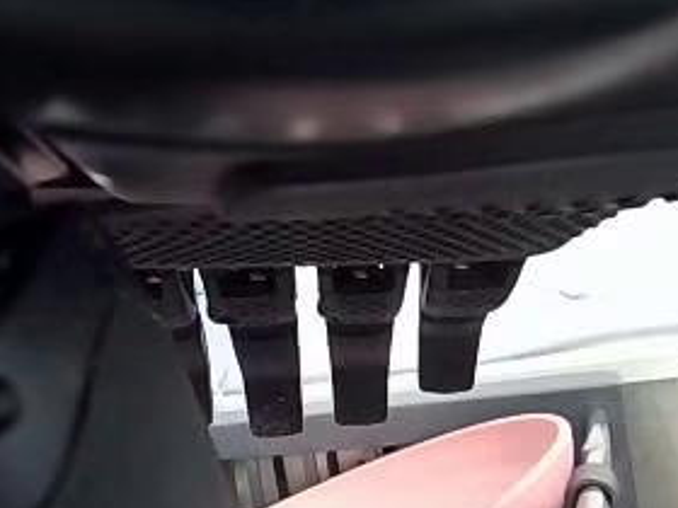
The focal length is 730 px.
What's the distance from my viewpoint to the spot at pixel <163, 189>?
[A] 6.6cm [B] 4.4cm
=> A
the depth at the spot at pixel <165, 393>?
[A] 24.1cm [B] 13.1cm [C] 7.1cm [D] 44.5cm
=> C
distance the spot at pixel <163, 189> and the spot at pixel <115, 151>
=> 0.5cm
How far is the spot at pixel <180, 470> from me, looking through this camera?
[A] 12.6cm [B] 4.0cm [C] 22.5cm [D] 7.1cm
=> D
The spot at pixel <509, 134> — depth?
[A] 25.5cm [B] 16.2cm [C] 6.5cm [D] 10.3cm
=> C
Find the distance between the spot at pixel <115, 151> and the camera.
[A] 6.2cm [B] 3.3cm
=> A
